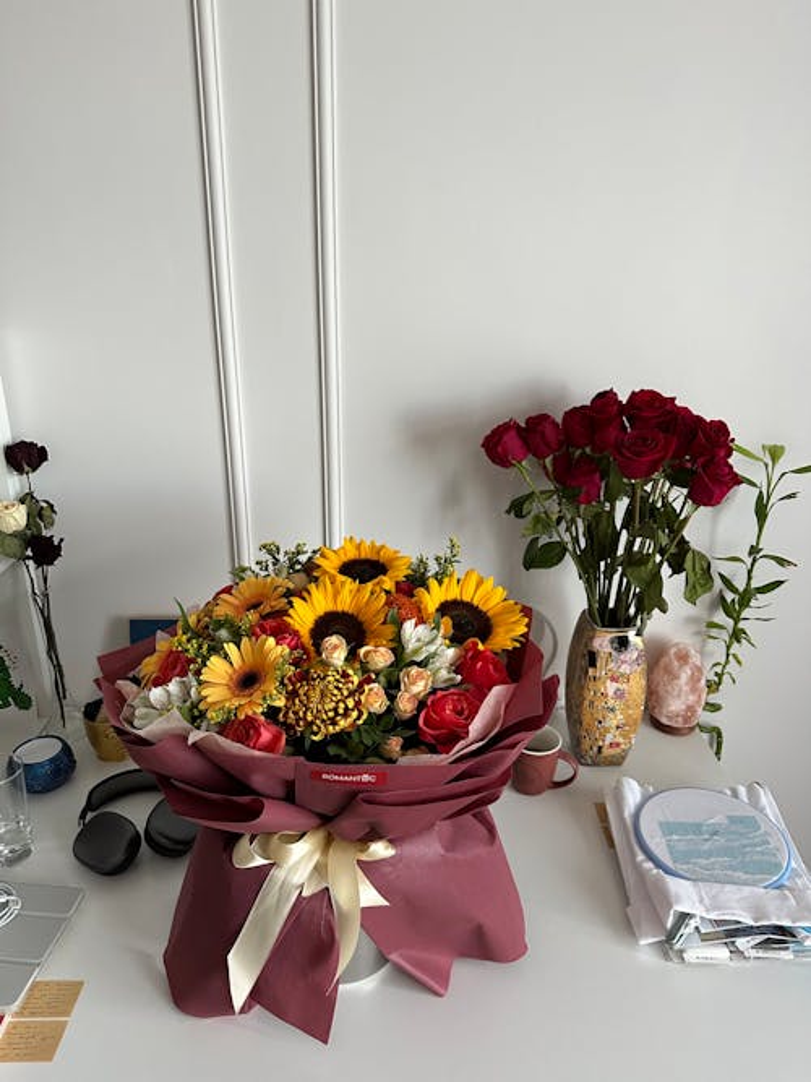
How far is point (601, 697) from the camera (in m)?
1.04
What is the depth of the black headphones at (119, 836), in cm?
90.2
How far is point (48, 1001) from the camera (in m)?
0.75
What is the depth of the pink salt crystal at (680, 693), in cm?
114.9
